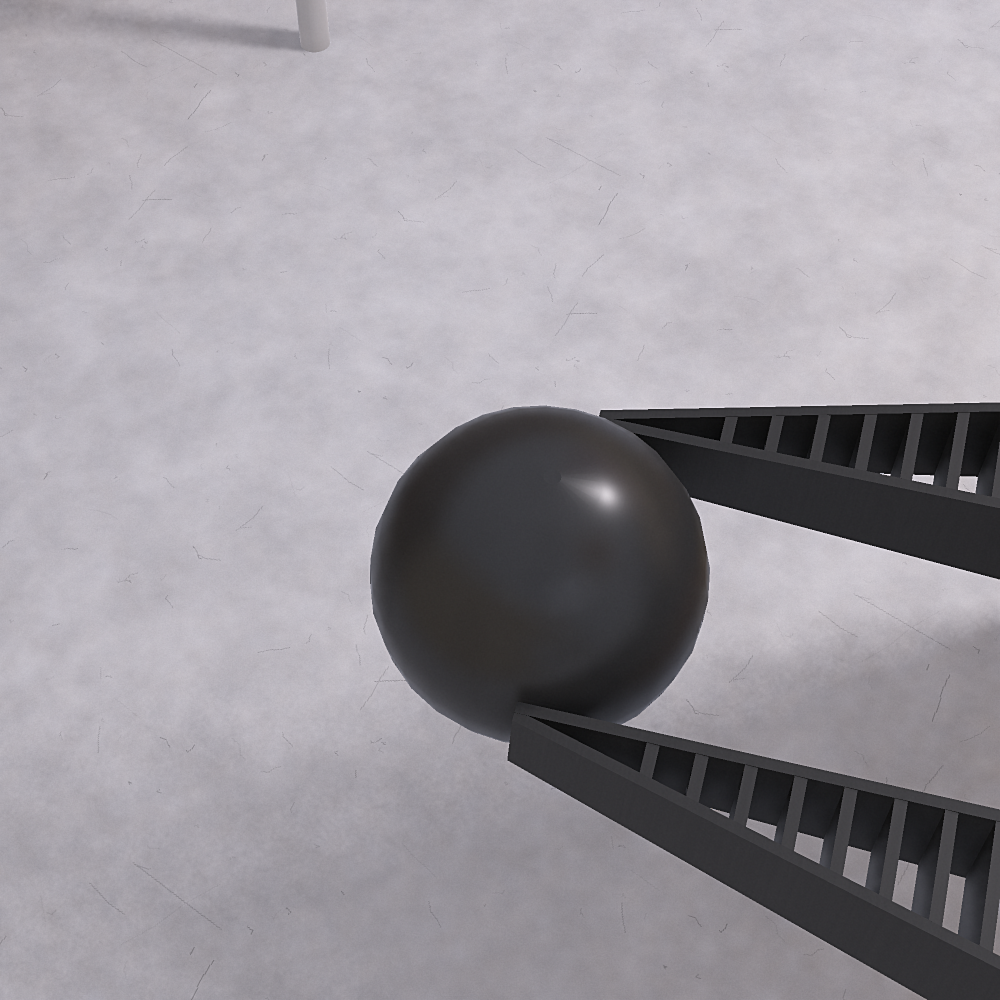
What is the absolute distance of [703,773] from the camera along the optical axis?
39.6cm

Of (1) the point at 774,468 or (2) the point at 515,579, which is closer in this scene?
(2) the point at 515,579

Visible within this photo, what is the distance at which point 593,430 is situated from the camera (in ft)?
1.359

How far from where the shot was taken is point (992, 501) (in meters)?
0.432

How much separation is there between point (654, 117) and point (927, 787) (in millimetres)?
725

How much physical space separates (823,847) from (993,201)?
155.9 cm

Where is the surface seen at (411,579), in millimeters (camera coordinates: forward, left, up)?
(407, 16, -15)

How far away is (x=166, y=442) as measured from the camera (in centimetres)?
173.1

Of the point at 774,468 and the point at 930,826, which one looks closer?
the point at 930,826

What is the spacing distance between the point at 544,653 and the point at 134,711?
120.7 cm

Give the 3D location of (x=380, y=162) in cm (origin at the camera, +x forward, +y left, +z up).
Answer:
(193.6, 10.6, 29.9)

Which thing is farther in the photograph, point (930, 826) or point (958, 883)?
point (958, 883)

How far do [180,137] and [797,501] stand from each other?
1.590 metres

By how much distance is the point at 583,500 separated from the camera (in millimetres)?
401

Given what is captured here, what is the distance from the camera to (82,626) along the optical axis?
1.617 metres

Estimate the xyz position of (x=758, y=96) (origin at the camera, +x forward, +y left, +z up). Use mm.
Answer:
(1983, -235, 366)

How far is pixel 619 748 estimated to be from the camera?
0.404m

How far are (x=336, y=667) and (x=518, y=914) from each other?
0.793 ft

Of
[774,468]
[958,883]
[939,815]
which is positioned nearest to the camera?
[939,815]

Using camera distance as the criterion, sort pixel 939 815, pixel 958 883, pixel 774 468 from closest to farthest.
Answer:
pixel 939 815 → pixel 774 468 → pixel 958 883

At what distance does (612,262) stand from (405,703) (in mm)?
476

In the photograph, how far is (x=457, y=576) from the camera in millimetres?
400

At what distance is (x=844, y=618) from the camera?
1609mm
